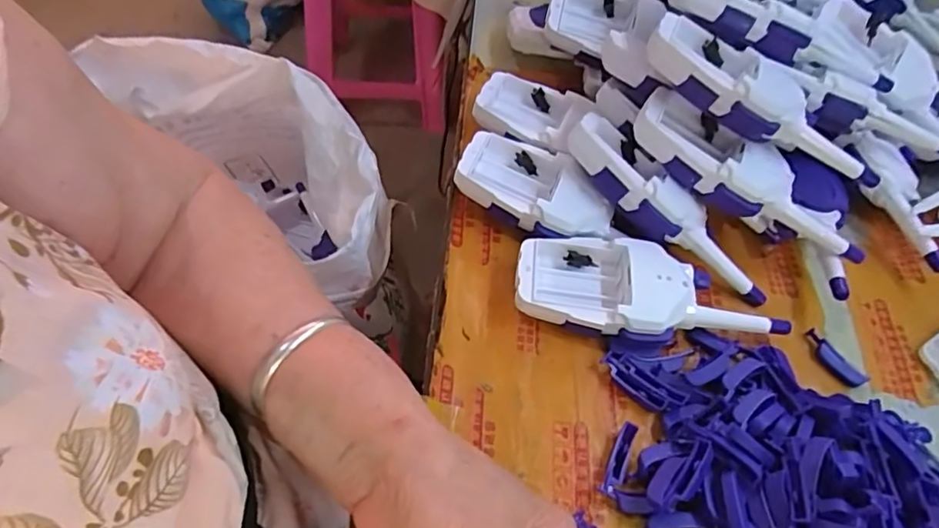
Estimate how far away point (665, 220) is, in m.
0.384
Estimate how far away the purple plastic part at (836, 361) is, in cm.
37.7
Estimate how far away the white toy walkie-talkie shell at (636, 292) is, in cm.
37.6
